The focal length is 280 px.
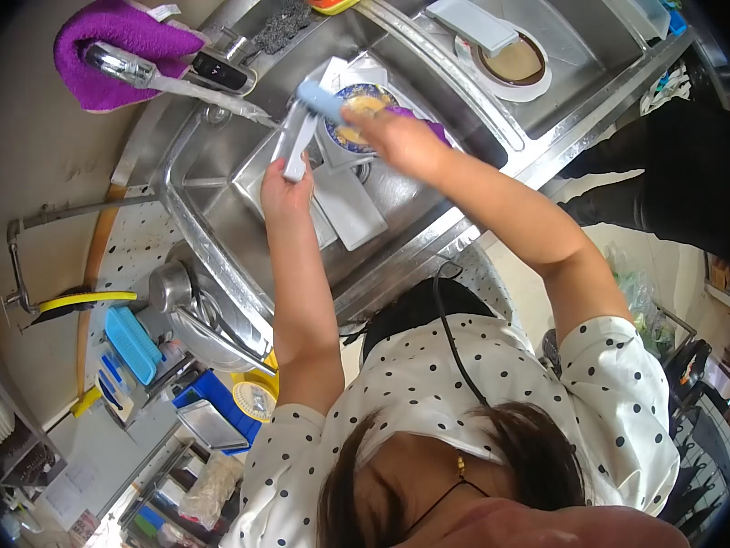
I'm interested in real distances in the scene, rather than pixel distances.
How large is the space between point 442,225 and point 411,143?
0.164m

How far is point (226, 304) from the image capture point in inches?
27.49

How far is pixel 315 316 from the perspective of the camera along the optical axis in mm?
351

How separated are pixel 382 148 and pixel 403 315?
0.884 feet

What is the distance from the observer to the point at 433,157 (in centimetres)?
31.0

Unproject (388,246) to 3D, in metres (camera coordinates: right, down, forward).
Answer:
(0.055, -0.065, 0.660)

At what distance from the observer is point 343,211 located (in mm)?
628

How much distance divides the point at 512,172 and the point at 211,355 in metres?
0.957

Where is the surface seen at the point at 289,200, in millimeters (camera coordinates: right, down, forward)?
(-99, -98, 355)

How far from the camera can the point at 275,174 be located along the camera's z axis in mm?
361

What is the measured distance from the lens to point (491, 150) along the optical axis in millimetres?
497

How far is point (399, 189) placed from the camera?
624mm

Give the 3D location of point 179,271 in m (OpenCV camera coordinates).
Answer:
(-0.520, -0.010, 0.665)

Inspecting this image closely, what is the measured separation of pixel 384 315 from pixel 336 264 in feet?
0.809

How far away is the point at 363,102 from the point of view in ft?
1.651

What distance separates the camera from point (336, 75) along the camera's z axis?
527 millimetres

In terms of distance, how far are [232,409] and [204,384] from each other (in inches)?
7.93

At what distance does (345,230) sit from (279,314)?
0.323 m
